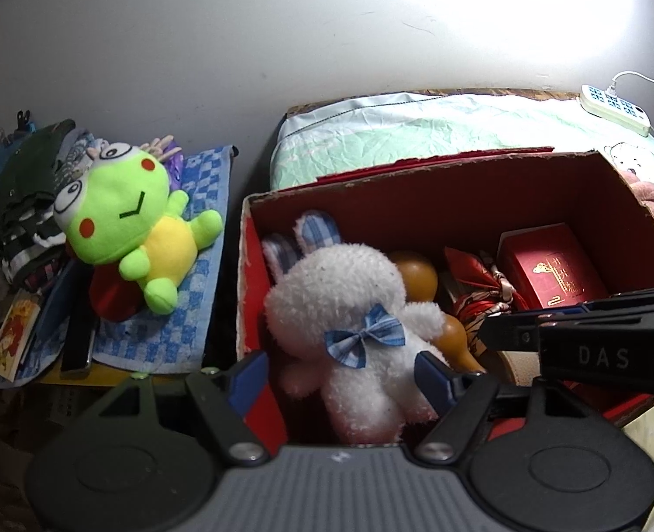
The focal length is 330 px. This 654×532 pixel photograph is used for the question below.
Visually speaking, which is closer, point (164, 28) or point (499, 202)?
point (499, 202)

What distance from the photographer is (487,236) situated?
266 mm

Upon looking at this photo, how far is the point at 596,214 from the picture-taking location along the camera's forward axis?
0.701ft

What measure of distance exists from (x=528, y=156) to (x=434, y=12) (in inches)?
17.04

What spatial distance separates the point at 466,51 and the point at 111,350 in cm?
75.9

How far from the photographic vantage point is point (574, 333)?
7.5 cm

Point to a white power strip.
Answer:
(613, 105)

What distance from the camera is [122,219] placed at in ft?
0.92

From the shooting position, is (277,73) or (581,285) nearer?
(581,285)

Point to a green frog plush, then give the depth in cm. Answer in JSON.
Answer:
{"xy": [129, 219], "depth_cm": 28.8}

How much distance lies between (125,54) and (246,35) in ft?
0.80

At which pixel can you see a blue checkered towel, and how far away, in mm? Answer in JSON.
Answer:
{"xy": [194, 302], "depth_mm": 353}

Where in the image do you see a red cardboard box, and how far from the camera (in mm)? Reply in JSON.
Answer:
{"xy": [421, 179], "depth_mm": 212}

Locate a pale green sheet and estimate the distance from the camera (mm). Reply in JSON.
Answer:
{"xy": [421, 122], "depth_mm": 461}

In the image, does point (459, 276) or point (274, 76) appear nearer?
point (459, 276)

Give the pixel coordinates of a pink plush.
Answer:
[644,192]

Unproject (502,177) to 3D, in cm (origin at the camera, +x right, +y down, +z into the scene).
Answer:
(13.2, -6.8, 21.4)

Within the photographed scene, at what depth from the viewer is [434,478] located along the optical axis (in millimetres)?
49

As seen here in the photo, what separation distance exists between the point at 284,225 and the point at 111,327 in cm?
29.9

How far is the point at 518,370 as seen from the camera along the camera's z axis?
0.20 m

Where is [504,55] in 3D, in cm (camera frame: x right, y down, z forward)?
(34.6, -42.6, 47.6)

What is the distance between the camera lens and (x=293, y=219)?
0.735 feet

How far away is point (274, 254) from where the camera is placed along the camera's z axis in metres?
0.22
